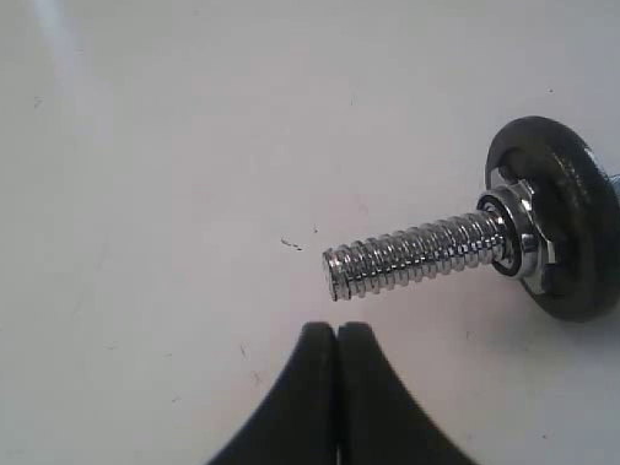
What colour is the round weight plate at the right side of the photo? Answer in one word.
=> Black
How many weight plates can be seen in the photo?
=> There is one weight plate in the photo.
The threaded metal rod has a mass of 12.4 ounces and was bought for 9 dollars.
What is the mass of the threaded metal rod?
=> The threaded metal rod has a mass of 12.4 ounces.
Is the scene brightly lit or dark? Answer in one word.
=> Bright
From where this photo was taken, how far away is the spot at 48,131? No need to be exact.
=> approx. 38 cm
